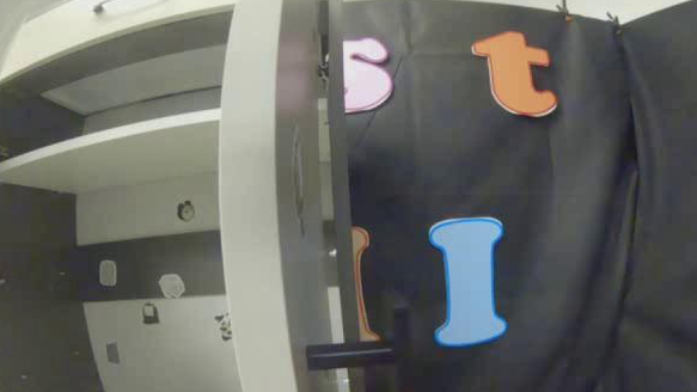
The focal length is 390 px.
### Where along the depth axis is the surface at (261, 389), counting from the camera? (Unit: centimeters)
10.4

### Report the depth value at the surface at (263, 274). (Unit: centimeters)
11.0

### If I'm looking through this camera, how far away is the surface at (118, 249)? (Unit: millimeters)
565

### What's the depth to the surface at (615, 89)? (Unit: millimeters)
738

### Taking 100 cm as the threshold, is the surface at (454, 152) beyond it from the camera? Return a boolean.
False

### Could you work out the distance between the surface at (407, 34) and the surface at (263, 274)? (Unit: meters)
0.862

